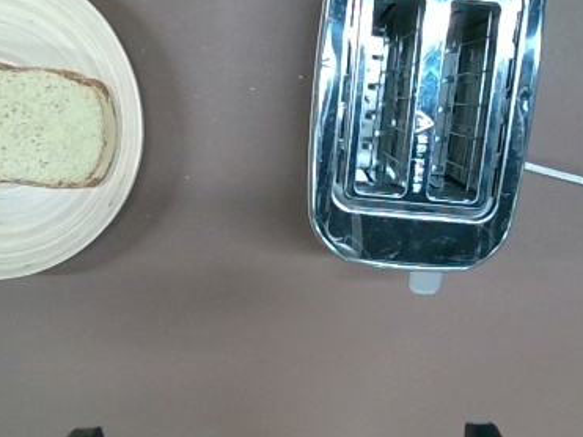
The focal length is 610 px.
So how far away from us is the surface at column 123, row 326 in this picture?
0.652 m
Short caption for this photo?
Sliced bread beside a shiny toaster
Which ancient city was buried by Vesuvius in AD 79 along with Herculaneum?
Pompeii
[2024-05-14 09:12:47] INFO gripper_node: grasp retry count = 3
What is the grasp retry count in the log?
The grasp retry count is 3.
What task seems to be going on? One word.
Toasting
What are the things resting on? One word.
Table
